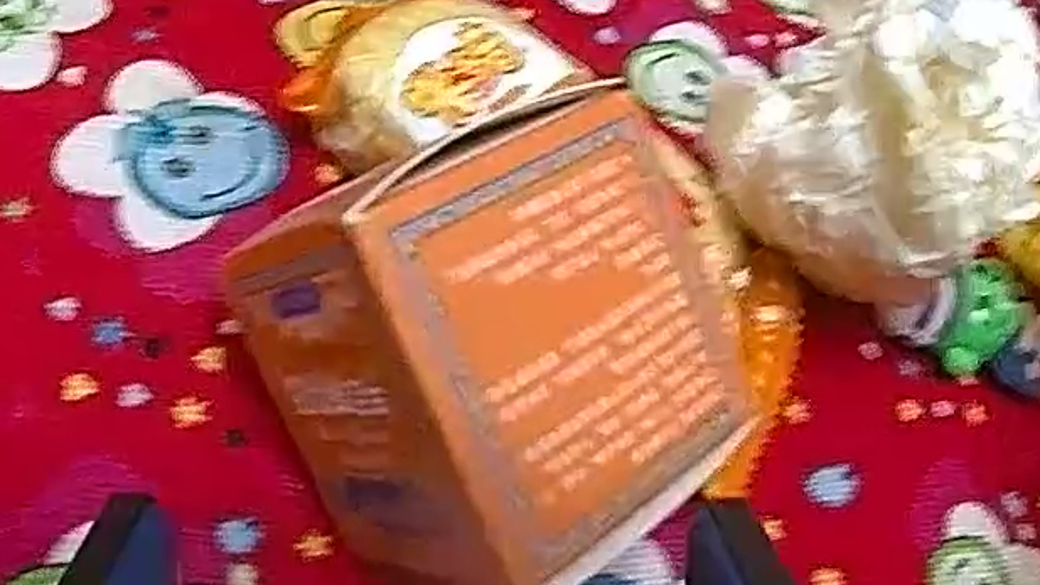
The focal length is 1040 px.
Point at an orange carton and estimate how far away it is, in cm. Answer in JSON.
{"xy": [487, 338], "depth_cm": 11.1}
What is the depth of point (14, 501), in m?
0.133
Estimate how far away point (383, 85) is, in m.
0.168
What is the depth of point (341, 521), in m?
0.137
